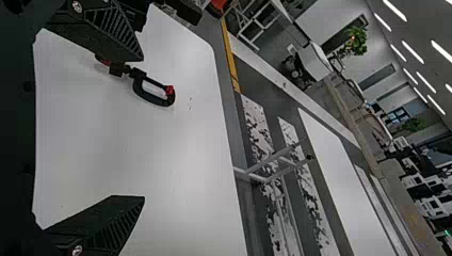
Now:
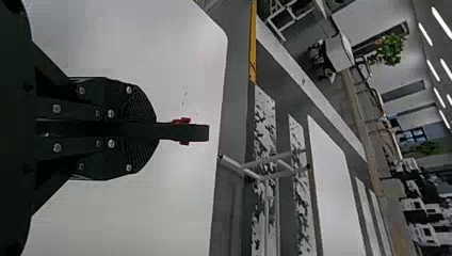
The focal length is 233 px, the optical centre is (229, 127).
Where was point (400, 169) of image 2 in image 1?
[393, 149]
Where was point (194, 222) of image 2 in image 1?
[225, 208]
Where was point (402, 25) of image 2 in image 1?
[360, 17]
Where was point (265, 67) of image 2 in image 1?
[247, 78]
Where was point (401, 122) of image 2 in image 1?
[382, 105]
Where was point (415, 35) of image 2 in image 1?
[374, 25]
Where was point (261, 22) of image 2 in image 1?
[234, 37]
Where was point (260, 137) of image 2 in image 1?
[256, 141]
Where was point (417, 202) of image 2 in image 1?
[417, 177]
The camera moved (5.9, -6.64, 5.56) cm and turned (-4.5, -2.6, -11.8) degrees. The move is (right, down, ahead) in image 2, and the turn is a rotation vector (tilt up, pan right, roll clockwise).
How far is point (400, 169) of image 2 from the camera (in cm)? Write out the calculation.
Match in image 1: (393, 149)
Lens distortion: small
Without the rotation = (393, 149) rotated by (4.5, 2.6, 11.8) degrees = (401, 166)
Parallax in y = 166 - 169 = -3 px, too small to triangulate
Depth by eye: about 639.6 cm
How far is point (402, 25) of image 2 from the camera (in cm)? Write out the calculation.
Match in image 1: (360, 17)
Lens distortion: small
Without the rotation = (360, 17) rotated by (4.5, 2.6, 11.8) degrees = (403, 23)
Parallax in y = 23 - 25 = -2 px, too small to triangulate
Depth by eye: about 686.6 cm
